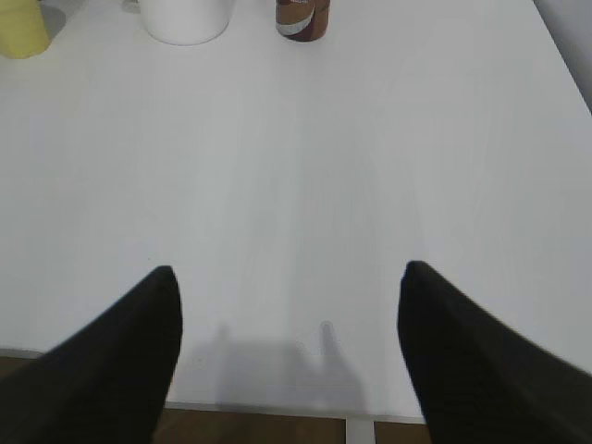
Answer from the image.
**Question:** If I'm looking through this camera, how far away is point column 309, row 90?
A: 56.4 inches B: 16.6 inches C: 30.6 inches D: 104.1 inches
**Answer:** B: 16.6 inches

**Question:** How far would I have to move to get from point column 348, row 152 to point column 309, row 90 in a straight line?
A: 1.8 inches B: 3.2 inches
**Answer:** B: 3.2 inches

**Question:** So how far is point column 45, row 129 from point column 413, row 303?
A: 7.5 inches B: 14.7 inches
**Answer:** B: 14.7 inches

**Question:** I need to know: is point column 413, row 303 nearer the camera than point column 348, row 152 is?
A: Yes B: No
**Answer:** A: Yes

